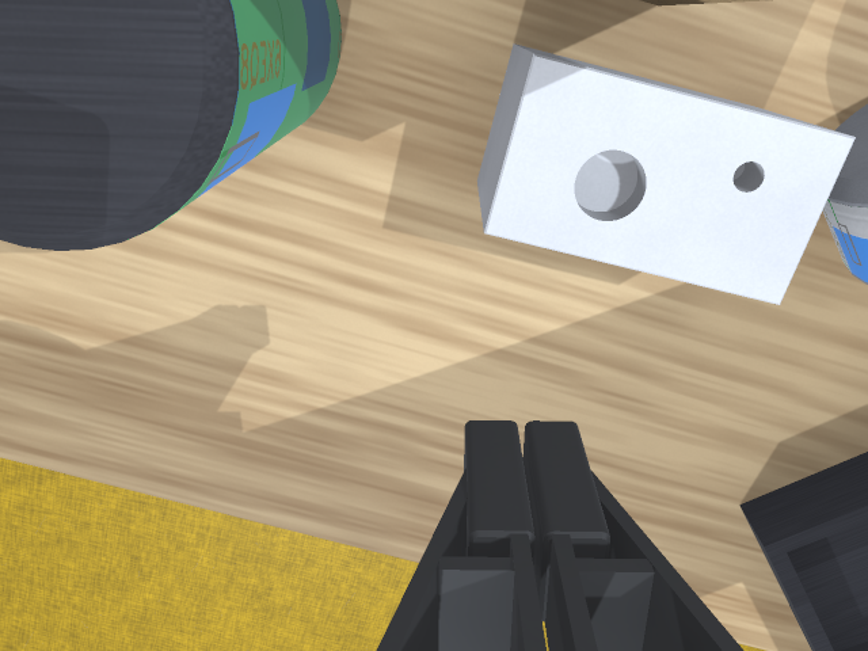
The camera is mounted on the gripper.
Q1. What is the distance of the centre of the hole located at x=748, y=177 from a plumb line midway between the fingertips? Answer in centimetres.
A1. 6.3

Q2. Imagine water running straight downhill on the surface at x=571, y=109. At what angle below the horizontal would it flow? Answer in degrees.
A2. 0

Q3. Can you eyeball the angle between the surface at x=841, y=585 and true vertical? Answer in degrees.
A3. 90

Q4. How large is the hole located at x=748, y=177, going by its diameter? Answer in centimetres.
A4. 0.7

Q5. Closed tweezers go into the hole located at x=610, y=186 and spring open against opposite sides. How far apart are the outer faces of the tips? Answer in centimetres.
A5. 1.7

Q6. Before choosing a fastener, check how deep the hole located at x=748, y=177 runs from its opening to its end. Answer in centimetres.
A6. 1.3

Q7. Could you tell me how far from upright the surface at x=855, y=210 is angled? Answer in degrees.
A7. 15

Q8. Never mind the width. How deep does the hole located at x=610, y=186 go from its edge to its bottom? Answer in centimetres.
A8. 0.9

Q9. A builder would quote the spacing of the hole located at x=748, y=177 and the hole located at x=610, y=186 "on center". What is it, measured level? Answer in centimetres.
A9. 3.2

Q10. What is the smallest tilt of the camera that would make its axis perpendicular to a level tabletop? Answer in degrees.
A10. 23

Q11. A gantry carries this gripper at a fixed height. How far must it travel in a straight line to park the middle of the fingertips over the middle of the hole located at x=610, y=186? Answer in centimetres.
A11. 3.4

